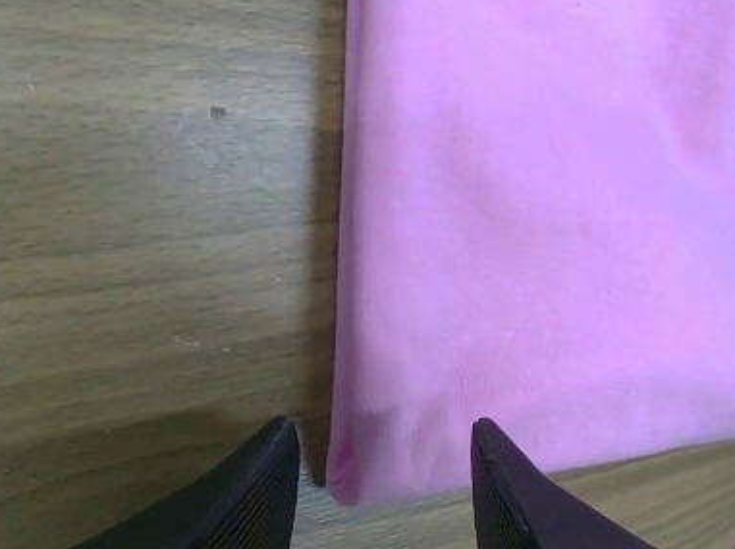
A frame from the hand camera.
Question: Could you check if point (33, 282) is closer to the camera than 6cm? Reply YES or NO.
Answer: NO

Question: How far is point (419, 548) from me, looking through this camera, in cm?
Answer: ~18.5cm

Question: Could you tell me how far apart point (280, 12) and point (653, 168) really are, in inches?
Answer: ~3.9in

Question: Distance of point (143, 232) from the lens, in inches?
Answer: ~5.9in

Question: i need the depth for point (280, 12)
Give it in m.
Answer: ~0.160m

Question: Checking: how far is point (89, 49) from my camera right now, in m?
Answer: ~0.144m

